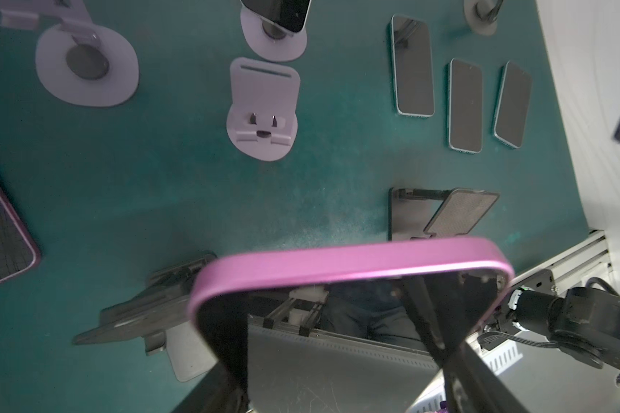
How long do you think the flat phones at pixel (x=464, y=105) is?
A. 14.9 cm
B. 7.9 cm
A. 14.9 cm
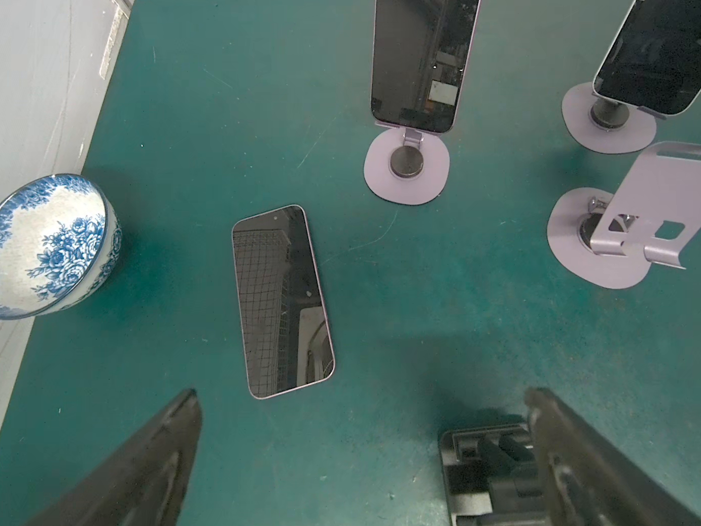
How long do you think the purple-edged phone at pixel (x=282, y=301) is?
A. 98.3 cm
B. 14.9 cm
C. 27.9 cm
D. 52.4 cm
B. 14.9 cm
